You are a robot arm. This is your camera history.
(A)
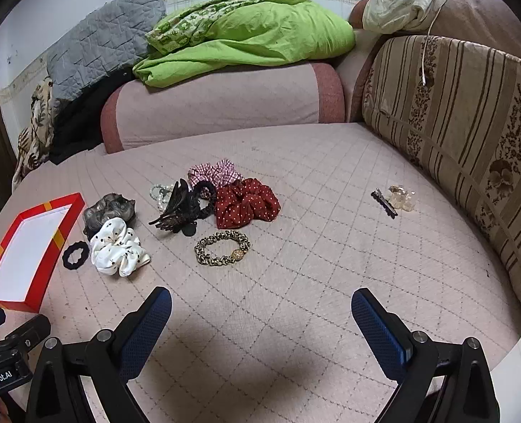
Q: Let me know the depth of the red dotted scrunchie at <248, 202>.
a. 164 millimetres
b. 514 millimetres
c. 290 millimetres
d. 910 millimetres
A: c. 290 millimetres
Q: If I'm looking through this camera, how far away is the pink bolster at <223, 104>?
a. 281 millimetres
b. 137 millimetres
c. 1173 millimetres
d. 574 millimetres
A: d. 574 millimetres
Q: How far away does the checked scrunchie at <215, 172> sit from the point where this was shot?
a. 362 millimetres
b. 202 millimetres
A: a. 362 millimetres
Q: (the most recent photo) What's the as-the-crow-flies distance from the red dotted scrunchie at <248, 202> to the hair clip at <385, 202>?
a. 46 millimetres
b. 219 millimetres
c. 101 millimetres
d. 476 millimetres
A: b. 219 millimetres
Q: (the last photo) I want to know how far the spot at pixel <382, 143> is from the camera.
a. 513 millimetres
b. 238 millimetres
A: a. 513 millimetres
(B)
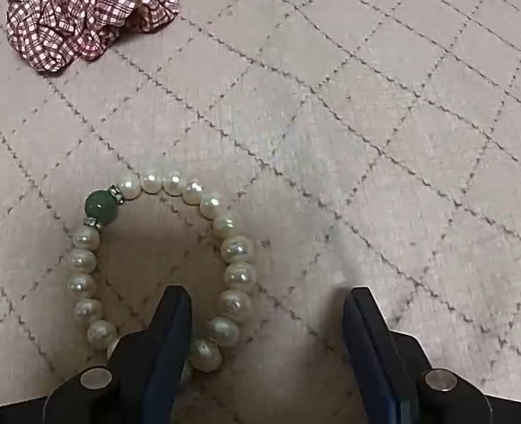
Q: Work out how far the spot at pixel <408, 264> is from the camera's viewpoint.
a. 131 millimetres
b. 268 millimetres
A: a. 131 millimetres
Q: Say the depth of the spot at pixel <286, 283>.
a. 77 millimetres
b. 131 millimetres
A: b. 131 millimetres
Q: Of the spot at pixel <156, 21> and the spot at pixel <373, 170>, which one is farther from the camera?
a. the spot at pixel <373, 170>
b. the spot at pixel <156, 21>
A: b. the spot at pixel <156, 21>
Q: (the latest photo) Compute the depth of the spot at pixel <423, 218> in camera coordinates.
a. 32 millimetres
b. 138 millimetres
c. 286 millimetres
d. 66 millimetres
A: b. 138 millimetres
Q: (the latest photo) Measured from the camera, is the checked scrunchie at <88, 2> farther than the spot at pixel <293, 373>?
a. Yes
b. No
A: a. Yes
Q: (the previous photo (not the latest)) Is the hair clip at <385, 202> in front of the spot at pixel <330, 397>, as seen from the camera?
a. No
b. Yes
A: a. No
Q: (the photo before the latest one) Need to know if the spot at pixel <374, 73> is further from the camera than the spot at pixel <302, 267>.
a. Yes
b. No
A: a. Yes
